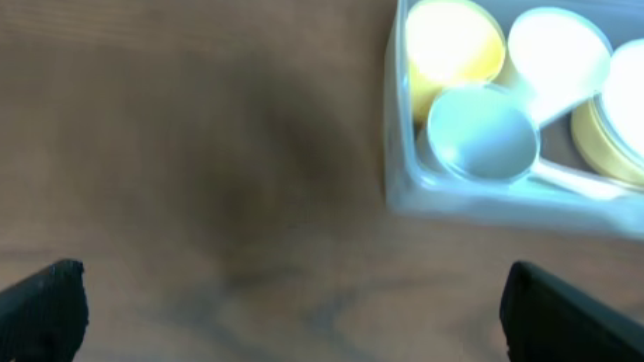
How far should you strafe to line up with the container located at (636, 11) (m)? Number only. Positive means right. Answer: +0.287
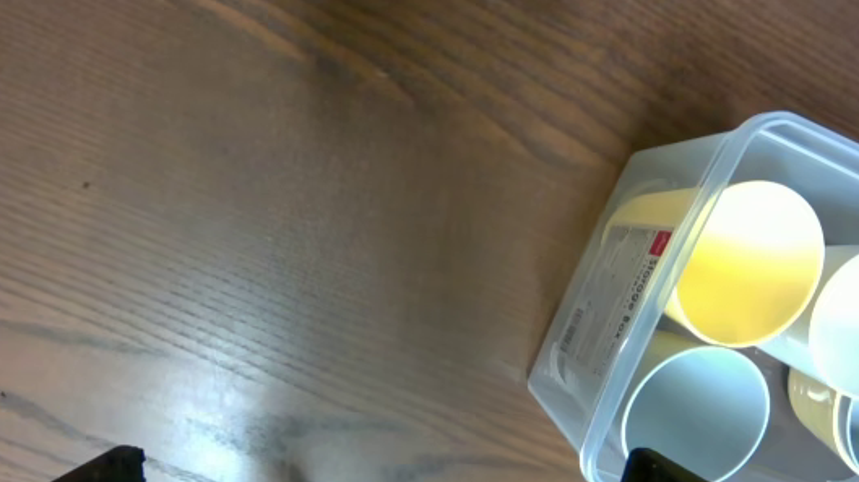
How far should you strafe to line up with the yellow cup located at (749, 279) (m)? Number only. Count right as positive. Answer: +0.185
